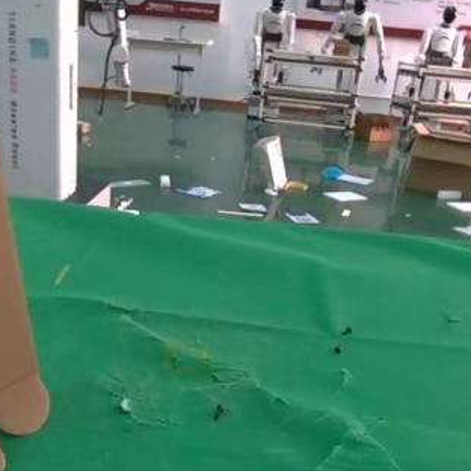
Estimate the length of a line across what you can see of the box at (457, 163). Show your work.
Actual size ≈ 39.5 cm
Endpoints: (453, 190), (463, 135)
Apparent size = sqrt((463 - 453)^2 + (190 - 135)^2) = 56 px
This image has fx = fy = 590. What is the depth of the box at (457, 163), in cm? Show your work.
Distance = focal length * actual size / apparent size = 590 * 39.5 / 56 = 416.2 cm
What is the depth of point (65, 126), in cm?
245.4
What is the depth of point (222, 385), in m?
0.449
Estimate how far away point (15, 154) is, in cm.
245.6
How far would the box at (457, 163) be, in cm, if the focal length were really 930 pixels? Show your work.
Distance = focal length * actual size / apparent size = 930 * 39.5 / 56 = 656.0 cm
